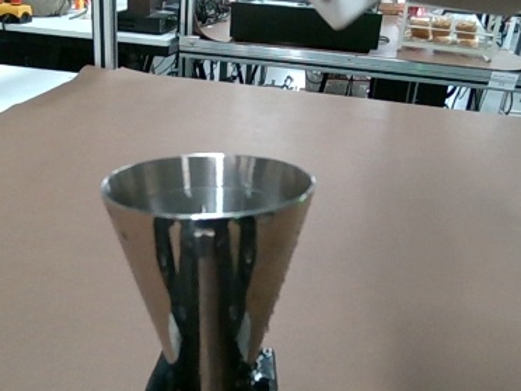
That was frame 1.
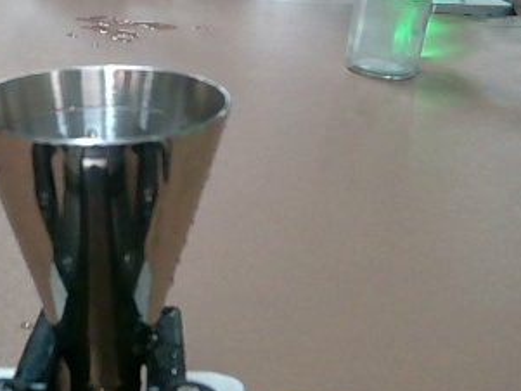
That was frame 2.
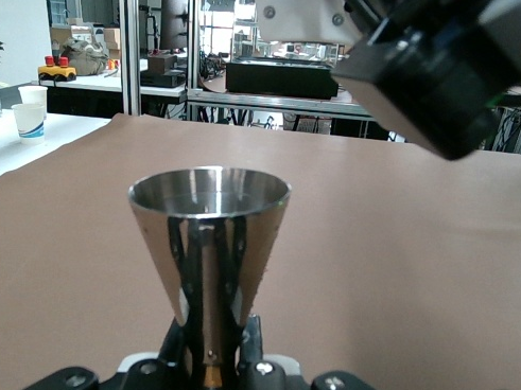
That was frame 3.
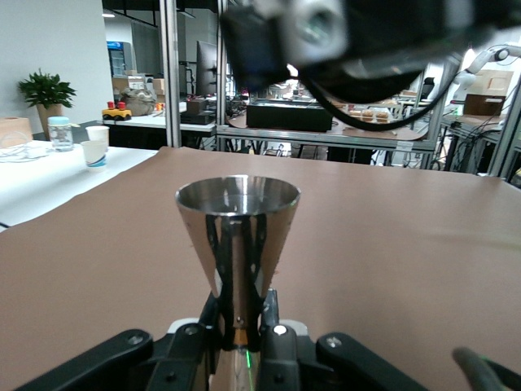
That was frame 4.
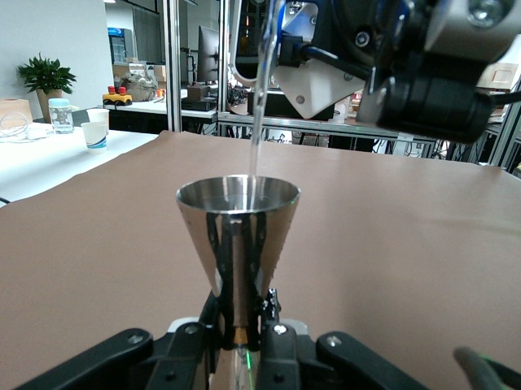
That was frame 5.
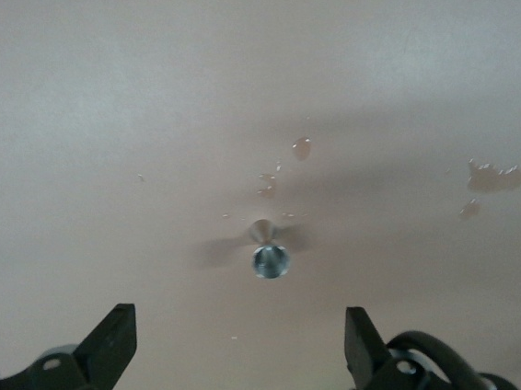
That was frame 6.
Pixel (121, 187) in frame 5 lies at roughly 69.4 centimetres from the camera.
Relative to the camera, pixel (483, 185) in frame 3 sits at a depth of 86.4 centimetres.
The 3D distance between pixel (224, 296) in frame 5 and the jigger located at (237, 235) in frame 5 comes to 3.3 centimetres.
